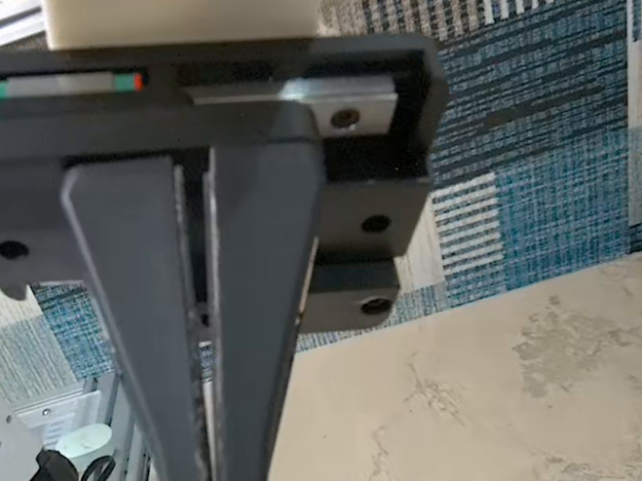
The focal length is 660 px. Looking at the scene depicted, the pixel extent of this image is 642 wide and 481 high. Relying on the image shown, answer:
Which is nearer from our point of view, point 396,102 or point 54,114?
point 54,114

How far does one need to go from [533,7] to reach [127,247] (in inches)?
25.83

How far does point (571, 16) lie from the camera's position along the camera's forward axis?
0.697 metres

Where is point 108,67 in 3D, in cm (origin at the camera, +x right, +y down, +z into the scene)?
(-4.2, -3.1, 12.6)

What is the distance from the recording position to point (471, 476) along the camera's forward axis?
53.1cm

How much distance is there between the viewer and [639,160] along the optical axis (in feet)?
2.525

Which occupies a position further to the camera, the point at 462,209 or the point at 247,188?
the point at 462,209

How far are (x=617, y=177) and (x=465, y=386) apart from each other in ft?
1.005

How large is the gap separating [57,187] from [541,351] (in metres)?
0.588

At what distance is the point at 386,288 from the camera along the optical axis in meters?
0.163

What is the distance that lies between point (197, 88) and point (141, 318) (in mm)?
45

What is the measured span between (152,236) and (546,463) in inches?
19.23

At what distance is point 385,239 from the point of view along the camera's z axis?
159mm

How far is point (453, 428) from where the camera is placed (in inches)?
22.77

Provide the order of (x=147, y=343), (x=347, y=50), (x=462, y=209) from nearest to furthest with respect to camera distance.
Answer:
(x=147, y=343)
(x=347, y=50)
(x=462, y=209)

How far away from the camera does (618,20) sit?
70.5 cm

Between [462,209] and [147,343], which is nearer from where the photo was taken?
[147,343]

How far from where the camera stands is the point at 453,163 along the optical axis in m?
0.739

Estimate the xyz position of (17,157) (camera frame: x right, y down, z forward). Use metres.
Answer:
(-0.054, -0.014, 0.112)

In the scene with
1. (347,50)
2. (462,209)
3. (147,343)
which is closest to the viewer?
(147,343)

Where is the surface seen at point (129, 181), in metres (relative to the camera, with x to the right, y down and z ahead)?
(-0.034, -0.010, 0.114)

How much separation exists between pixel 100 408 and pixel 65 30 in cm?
66.4

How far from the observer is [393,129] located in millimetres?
145
